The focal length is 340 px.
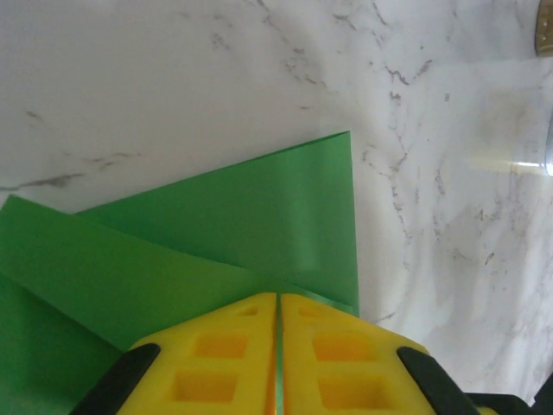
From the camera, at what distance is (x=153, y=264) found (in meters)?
0.068

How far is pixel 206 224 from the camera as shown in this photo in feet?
0.249

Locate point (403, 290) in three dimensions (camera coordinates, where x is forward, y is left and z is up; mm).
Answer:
(144, -55, -36)

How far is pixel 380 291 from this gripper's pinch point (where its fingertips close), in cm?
5.5

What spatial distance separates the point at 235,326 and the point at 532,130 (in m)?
0.251

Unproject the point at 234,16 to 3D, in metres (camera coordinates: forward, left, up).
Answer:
(0.071, 0.009, 0.040)

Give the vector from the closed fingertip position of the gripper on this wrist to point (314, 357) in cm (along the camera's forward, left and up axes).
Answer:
(-3.5, -0.6, 0.3)

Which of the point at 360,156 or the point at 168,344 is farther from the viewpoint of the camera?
the point at 360,156

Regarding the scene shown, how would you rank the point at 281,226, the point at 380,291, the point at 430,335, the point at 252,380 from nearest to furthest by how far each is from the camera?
the point at 252,380 < the point at 281,226 < the point at 380,291 < the point at 430,335

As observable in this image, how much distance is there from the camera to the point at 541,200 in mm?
278

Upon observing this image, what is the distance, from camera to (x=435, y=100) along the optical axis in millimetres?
133

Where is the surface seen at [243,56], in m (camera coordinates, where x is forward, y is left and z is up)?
(0.074, 0.007, 0.033)

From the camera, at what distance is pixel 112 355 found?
68 mm

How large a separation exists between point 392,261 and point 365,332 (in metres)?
0.072

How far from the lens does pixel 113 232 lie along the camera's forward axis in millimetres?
62

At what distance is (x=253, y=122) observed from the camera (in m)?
0.079

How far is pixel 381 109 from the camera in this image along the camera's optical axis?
0.111 metres

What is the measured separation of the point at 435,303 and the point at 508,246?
0.112 metres

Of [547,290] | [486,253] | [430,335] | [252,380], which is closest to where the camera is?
[252,380]

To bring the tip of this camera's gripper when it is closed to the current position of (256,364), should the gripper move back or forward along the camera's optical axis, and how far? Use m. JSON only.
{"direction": "back", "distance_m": 0.038}

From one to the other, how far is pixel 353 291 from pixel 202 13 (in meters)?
0.094

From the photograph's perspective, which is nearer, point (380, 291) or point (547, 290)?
point (380, 291)

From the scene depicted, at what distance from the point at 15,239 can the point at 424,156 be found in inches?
5.23

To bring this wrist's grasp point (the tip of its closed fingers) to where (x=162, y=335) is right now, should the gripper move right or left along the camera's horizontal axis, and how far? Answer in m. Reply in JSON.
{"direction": "left", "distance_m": 0.023}

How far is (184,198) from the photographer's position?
0.234ft

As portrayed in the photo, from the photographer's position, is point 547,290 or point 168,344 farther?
point 547,290

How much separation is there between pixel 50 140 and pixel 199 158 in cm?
2.7
